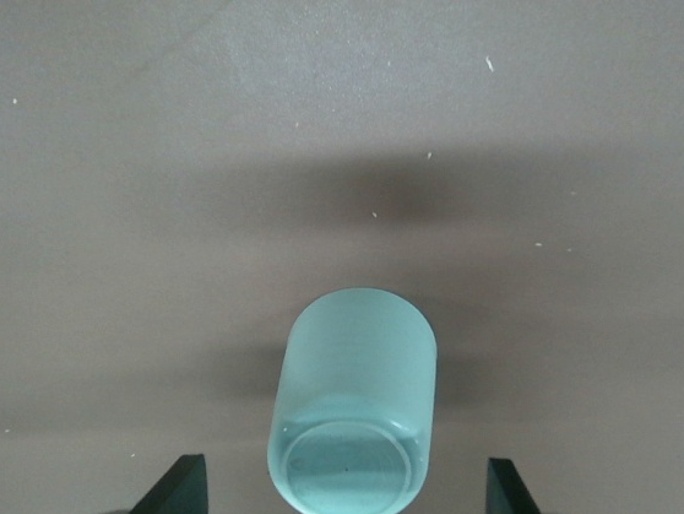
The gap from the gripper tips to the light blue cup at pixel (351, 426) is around 20 millimetres.
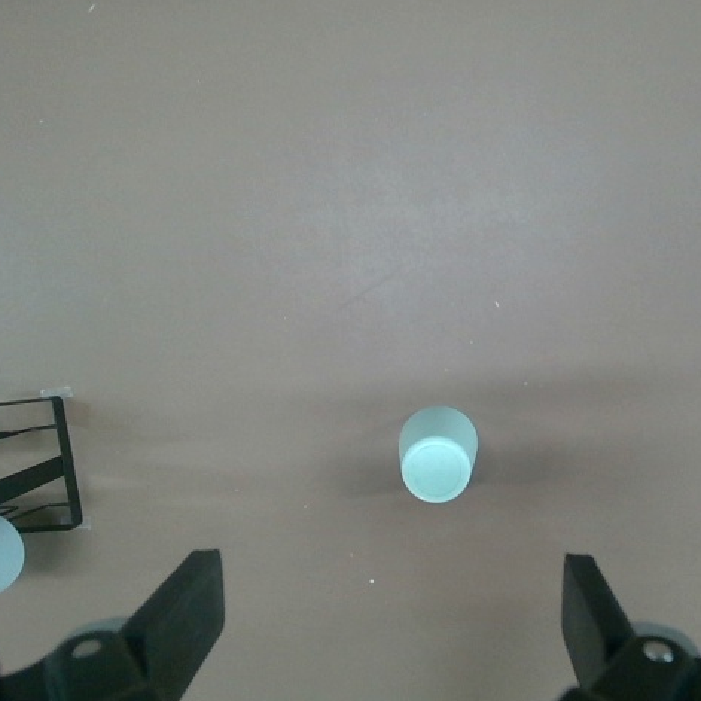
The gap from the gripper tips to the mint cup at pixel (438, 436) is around 308 millimetres.
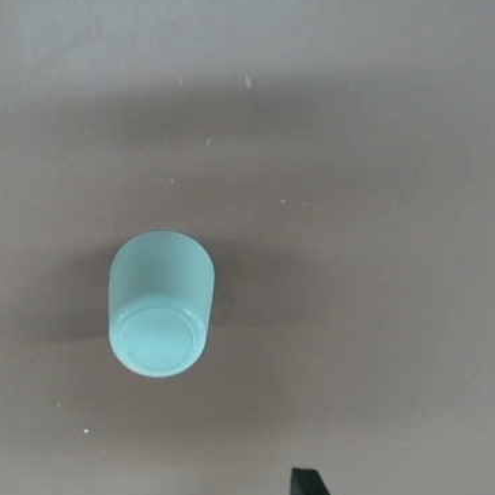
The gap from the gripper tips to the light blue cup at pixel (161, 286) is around 153 millimetres.
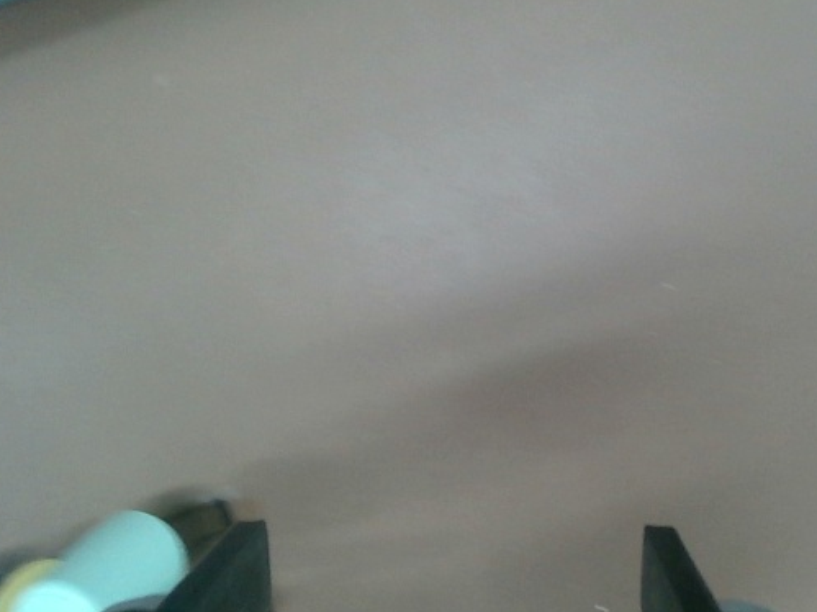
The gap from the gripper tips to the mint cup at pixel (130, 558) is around 385 millimetres.
